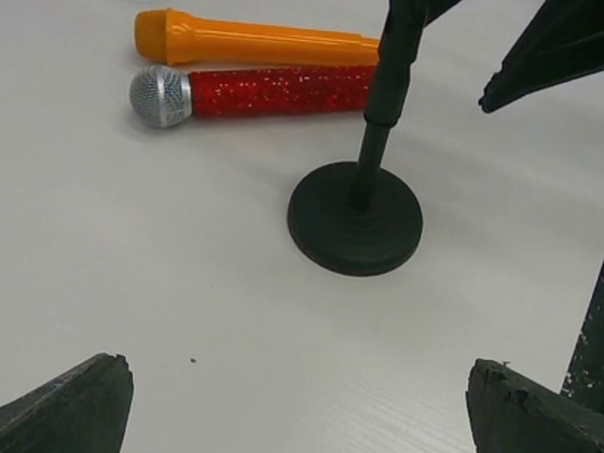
Which side of the red glitter microphone seen at (166, 95) would you tap to send it toward the middle of the picture, right or left?
left
Viewing the camera frame correctly, on which side of the gripper is the red glitter microphone seen at (166, 95), left or right?
left
